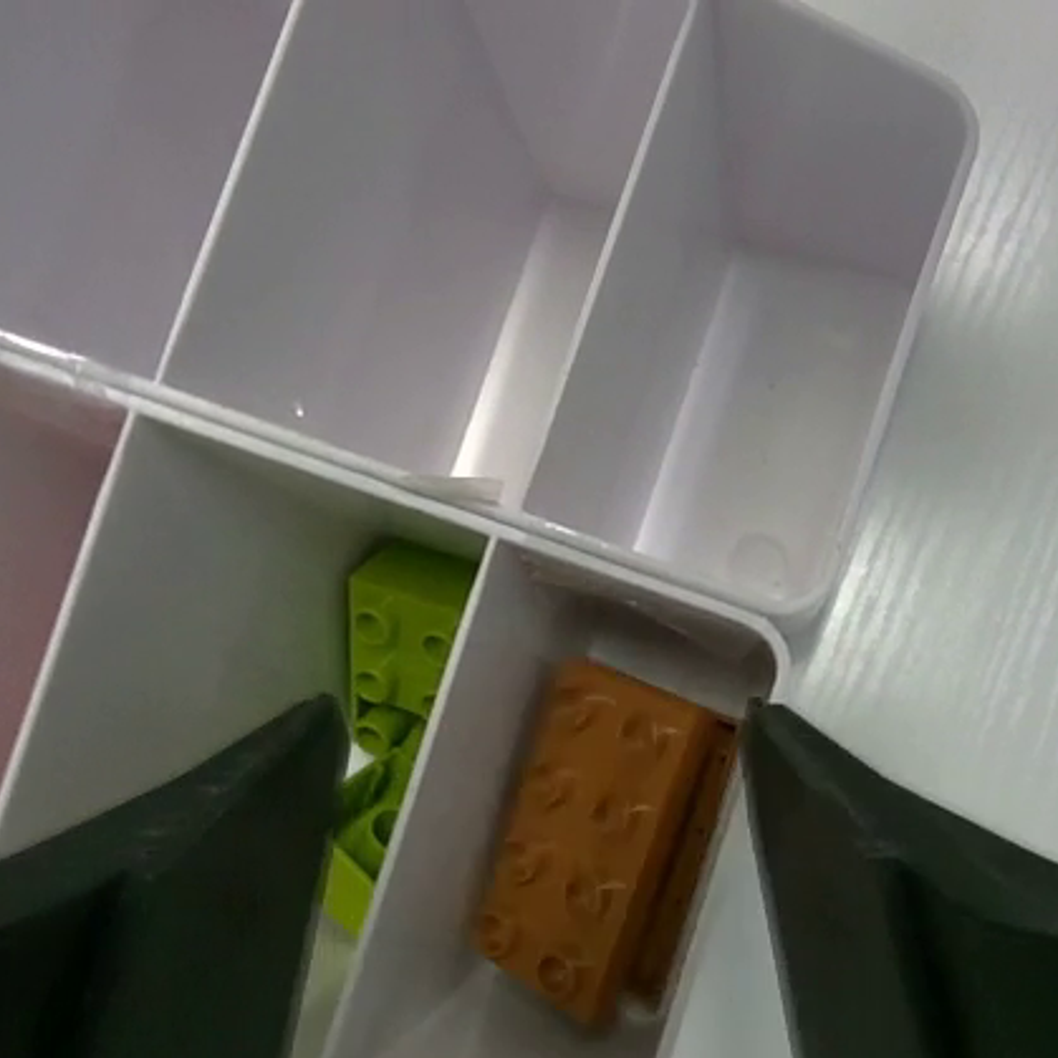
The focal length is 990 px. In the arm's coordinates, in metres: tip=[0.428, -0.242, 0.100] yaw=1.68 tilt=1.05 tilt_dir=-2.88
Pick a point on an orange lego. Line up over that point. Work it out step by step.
Orange lego: at (617, 756)
Spot straight below the gripper: (601, 738)
Error right in the image ~ 0.003 m
Error up in the image ~ -0.003 m
Image right, in the arm's axes = (cos(yaw), sin(yaw)) = (cos(1.68), sin(1.68)) = (-0.109, 0.994)
Image up, in the arm's axes = (-sin(yaw), cos(yaw)) = (-0.994, -0.109)
Move = error right * image right + error up * image up = 0.003 * (-0.109, 0.994) + (-0.003) * (-0.994, -0.109) = (0.003, 0.003) m
Goal = tip + move = (0.428, -0.242) + (0.003, 0.003) = (0.431, -0.239) m
Length of the move = sqrt(0.003**2 + 0.003**2) = 0.004 m
Lined up before moving (within 0.02 m)? 0.004 < 0.02, so yes
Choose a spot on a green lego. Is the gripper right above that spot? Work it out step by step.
Green lego: at (410, 592)
Spot straight below the gripper: (601, 738)
Error right in the image ~ -0.043 m
Error up in the image ~ 0.032 m
Image right, in the arm's axes = (cos(yaw), sin(yaw)) = (cos(1.68), sin(1.68)) = (-0.109, 0.994)
Image up, in the arm's axes = (-sin(yaw), cos(yaw)) = (-0.994, -0.109)
Move = error right * image right + error up * image up = -0.043 * (-0.109, 0.994) + 0.032 * (-0.994, -0.109) = (-0.027, -0.046) m
Goal = tip + move = (0.428, -0.242) + (-0.027, -0.046) = (0.401, -0.288) m
Length of the move = sqrt((-0.027)**2 + (-0.046)**2) = 0.053 m
Lined up (within 0.02 m)? 0.053 >= 0.02, so no
